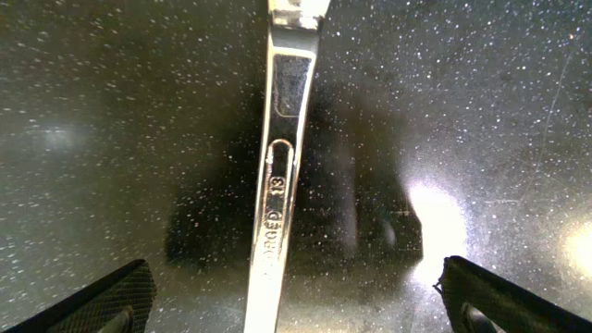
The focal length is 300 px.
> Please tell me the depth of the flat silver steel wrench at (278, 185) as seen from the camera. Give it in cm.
10.1 centimeters
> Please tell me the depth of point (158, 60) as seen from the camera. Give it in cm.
9.8 centimeters
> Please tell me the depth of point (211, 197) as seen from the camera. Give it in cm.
10.5 centimeters
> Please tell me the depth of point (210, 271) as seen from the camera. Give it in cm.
10.9 centimeters
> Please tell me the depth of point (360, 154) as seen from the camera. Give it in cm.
10.4 centimeters
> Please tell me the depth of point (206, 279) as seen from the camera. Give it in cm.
10.9 centimeters
